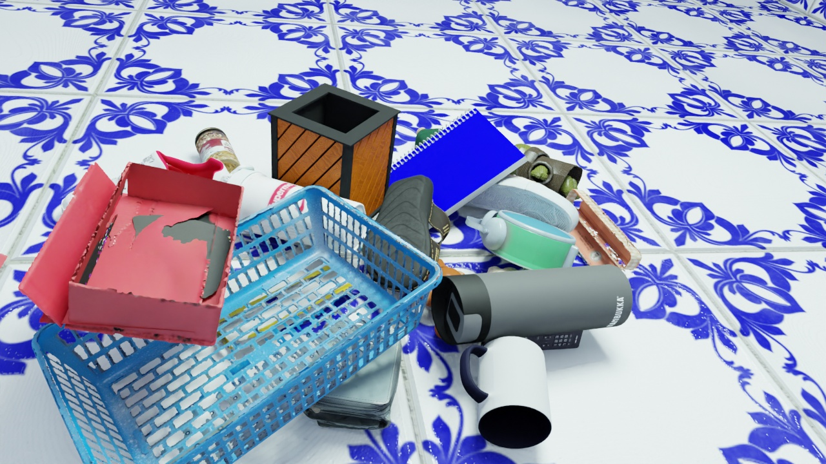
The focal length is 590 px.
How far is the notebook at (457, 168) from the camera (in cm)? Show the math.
Edges: (390, 184), (486, 117)
Real span parallel to the image plane ≈ 19.4 cm
Span in pixels = √((486 − 390)² + (184 − 117)²) = 117 px
Distance = focal length × real span ÷ span in pixels = 590 × 19.4 ÷ 117 = 97.8 cm
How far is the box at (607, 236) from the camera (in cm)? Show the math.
Edges: (566, 196), (634, 269)
Real span parallel to the image plane ≈ 15.8 cm
Span in pixels = √((634 − 566)² + (269 − 196)²) = 100 px
Distance = focal length × real span ÷ span in pixels = 590 × 15.8 ÷ 100 = 93.2 cm
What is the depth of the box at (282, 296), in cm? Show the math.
Edges: (217, 344), (337, 272)
Real span parallel to the image plane ≈ 18.6 cm
Span in pixels = √((337 − 217)² + (344 − 272)²) = 140 px
Distance = focal length × real span ÷ span in pixels = 590 × 18.6 ÷ 140 = 78.4 cm
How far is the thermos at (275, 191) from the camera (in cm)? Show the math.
Edges: (214, 175), (363, 213)
Real span parallel to the image plane ≈ 22.2 cm
Span in pixels = √((363 − 214)² + (213 − 175)²) = 154 px
Distance = focal length × real span ÷ span in pixels = 590 × 22.2 ÷ 154 = 85.1 cm
